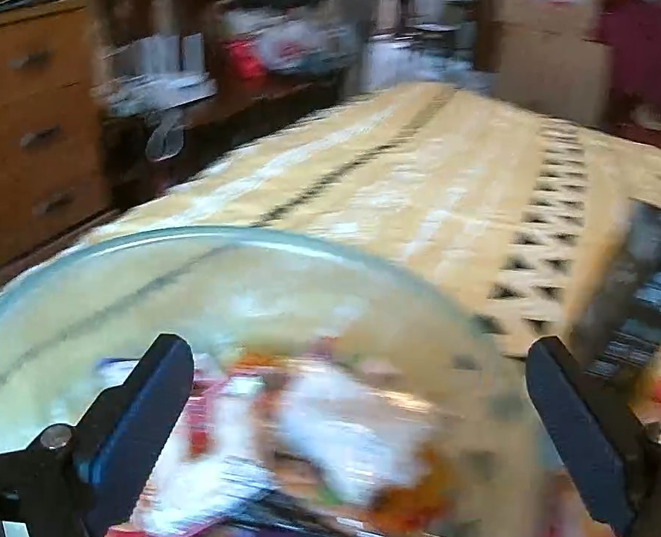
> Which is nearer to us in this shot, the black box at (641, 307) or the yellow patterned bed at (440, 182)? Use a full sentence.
Of the black box at (641, 307) and the yellow patterned bed at (440, 182), the one in front from the camera's view is the black box.
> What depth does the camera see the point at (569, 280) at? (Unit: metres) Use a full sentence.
The distance between the lens and the point at (569, 280) is 0.551 m.
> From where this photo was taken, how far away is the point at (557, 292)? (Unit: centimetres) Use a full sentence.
In camera coordinates, the point at (557, 292) has a depth of 52.8 cm.
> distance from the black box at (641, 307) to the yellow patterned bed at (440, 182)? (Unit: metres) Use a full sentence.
The yellow patterned bed at (440, 182) lies at a distance from the black box at (641, 307) of about 0.460 m.
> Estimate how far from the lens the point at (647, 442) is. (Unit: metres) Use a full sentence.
From the lens, the point at (647, 442) is about 0.066 m away.
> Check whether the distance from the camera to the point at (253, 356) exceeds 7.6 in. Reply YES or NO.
YES.
